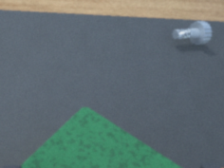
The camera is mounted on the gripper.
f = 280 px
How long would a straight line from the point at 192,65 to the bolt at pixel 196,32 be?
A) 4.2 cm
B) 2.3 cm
A
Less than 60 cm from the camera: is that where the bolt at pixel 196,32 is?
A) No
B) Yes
B
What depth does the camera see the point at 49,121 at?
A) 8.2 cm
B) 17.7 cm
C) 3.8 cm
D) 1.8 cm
B
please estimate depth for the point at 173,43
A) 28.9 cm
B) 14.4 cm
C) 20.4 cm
A
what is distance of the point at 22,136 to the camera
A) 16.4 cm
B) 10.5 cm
A
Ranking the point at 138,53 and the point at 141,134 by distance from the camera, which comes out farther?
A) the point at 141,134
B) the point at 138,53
B
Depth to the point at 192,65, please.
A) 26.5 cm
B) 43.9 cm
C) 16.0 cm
A
